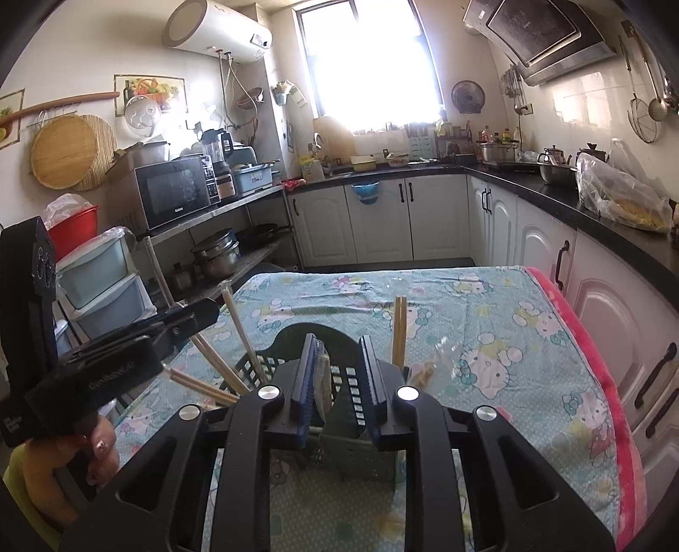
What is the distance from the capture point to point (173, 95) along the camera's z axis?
1102 mm

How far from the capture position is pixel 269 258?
73.14 inches

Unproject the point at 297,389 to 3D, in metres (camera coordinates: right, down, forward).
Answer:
(-0.014, 0.038, 0.084)

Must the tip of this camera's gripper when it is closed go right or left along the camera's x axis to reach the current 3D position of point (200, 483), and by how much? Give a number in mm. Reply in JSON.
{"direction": "left", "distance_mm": 39}

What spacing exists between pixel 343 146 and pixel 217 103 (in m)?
1.12

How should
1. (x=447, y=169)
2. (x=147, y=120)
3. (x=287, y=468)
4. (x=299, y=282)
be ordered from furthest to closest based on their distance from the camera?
(x=447, y=169) > (x=147, y=120) > (x=299, y=282) > (x=287, y=468)

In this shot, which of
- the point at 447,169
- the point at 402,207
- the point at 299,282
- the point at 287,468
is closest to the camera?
the point at 287,468

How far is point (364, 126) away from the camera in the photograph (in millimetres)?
2000

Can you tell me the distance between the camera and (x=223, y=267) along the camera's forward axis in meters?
1.23

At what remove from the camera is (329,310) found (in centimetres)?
54.0

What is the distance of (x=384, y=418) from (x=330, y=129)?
2.36 meters

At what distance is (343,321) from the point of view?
1.631ft

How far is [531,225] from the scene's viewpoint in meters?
0.64

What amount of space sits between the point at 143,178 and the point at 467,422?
1128 millimetres

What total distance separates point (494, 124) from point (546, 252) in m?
1.70

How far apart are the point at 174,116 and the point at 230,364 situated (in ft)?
5.28

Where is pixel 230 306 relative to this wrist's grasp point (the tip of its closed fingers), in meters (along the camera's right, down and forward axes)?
(-0.111, -0.009, 0.120)

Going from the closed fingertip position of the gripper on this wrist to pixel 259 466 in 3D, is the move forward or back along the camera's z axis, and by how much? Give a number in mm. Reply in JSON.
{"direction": "back", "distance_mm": 78}

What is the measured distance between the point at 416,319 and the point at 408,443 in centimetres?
41.5

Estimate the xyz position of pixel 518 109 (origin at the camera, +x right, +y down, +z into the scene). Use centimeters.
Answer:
(131.3, -122.8, 123.7)

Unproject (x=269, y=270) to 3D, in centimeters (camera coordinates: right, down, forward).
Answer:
(-43.0, -5.7, 161.6)

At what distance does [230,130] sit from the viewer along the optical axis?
1680mm

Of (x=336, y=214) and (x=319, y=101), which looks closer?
(x=336, y=214)

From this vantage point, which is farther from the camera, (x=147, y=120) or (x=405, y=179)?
(x=405, y=179)

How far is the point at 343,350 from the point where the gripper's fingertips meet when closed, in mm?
101

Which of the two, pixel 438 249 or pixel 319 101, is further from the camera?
pixel 319 101

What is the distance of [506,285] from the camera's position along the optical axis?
1.593 ft
